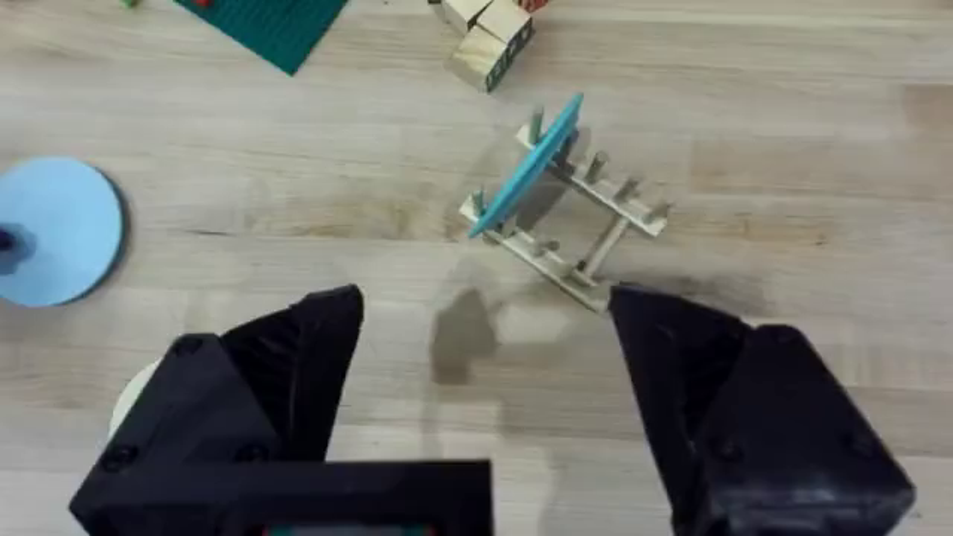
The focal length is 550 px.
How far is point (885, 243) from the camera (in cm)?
39.9
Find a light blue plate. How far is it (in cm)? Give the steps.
Location: (57, 231)
Endpoints: (64, 158), (64, 304)
Size in pixels = 304 − 158 = 146 px
Real size ≈ 11.4 cm
Depth = focal length × real size / size in pixels = 550 × 11.4 / 146 = 42.9 cm
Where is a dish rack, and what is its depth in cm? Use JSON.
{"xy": [584, 224], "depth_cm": 40.8}
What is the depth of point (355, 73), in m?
0.430
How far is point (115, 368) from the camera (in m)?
0.405
